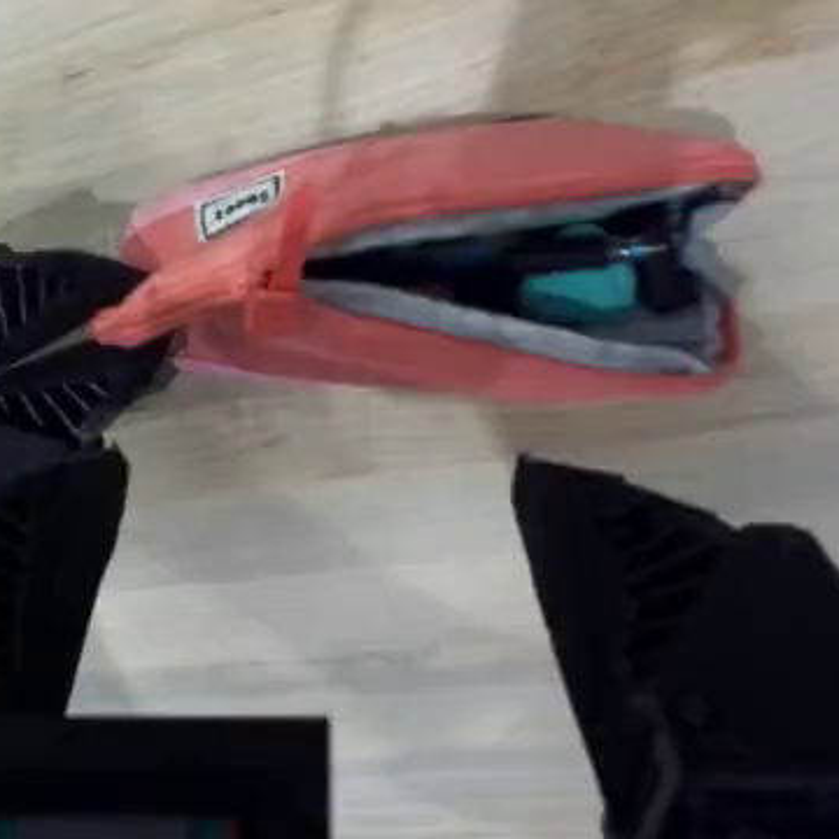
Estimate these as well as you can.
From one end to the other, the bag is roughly 213 mm.
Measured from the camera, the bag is 304 mm away.
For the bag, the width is 88 mm.
